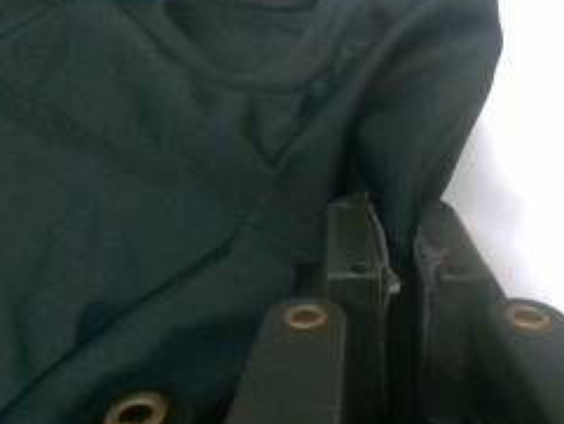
- pixel 267,387 camera range: 2 in
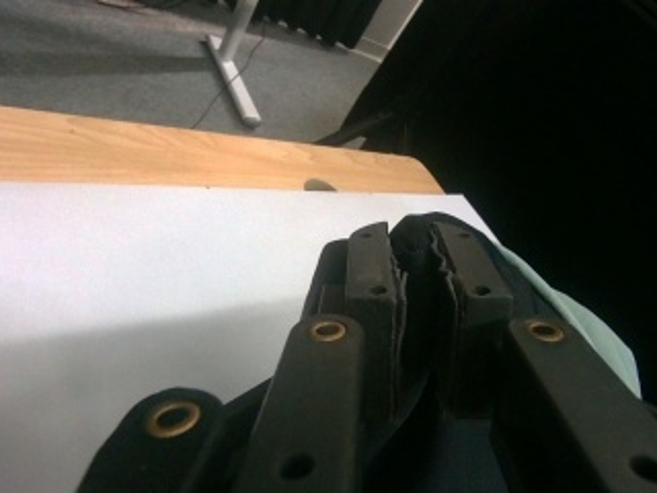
- pixel 76,335 camera range: 10 in
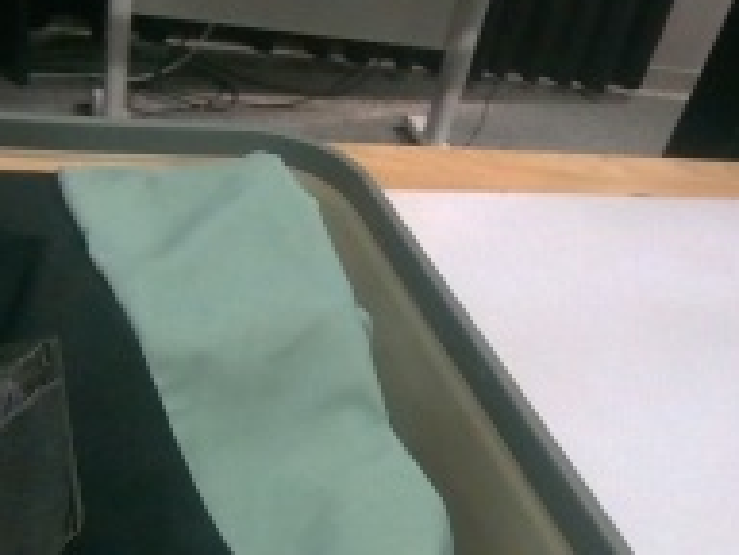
- pixel 128,422 camera range: 7 in
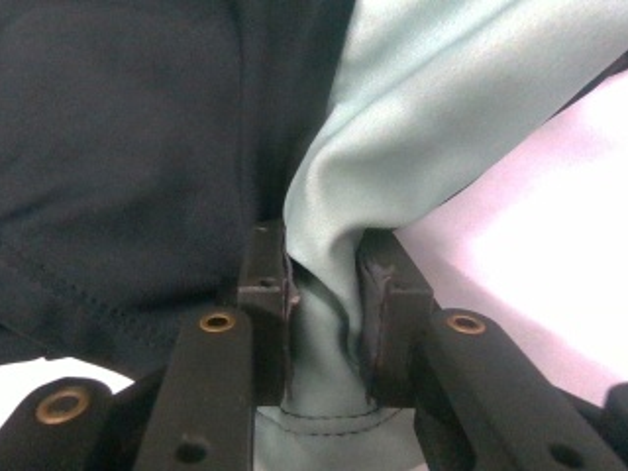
- pixel 291,103 camera range: 4 in
